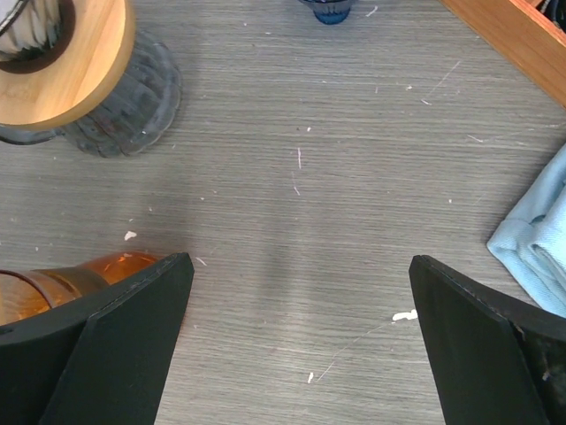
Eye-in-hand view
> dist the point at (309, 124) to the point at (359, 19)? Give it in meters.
Roughly 0.097 meters in a straight line.
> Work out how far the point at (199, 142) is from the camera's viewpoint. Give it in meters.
0.322 meters from the camera.
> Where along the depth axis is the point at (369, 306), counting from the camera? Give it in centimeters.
Estimated at 28.8 centimeters.
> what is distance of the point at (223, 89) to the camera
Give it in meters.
Somewhere near 0.324 meters.
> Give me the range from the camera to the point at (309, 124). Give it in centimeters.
I'd say 31.0 centimeters.
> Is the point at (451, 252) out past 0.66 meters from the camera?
no
